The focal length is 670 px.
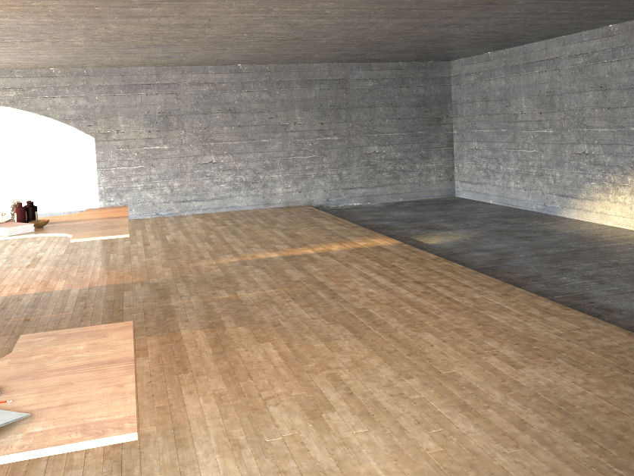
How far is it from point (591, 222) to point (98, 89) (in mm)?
7834

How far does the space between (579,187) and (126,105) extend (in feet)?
23.6

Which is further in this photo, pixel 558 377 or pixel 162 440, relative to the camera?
pixel 558 377

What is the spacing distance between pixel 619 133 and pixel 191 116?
6719 mm

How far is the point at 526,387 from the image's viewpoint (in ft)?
11.7

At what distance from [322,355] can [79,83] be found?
8.20 meters

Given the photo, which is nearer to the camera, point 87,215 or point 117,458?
point 117,458

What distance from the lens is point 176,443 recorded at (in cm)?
319

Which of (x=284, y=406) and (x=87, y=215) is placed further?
(x=87, y=215)

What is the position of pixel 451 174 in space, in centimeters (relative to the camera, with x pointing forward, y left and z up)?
(1275, -258, 122)

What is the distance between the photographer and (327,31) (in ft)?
25.2

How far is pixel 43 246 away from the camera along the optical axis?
8927mm

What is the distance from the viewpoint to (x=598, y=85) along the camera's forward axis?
8.58 metres

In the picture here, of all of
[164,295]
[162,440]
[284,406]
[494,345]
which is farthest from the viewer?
[164,295]

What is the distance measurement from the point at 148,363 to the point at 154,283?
7.44ft

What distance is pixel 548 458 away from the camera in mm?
2857

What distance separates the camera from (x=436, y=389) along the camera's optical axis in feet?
11.9

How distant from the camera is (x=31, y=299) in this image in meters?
6.08

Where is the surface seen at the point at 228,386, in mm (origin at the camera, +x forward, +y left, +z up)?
(3836, 489, -812)

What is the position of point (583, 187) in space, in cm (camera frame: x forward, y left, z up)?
(914, -370, 69)

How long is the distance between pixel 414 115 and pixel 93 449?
1014 centimetres

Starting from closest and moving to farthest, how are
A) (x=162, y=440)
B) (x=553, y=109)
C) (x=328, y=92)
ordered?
(x=162, y=440) → (x=553, y=109) → (x=328, y=92)

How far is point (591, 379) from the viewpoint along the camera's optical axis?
3.63m
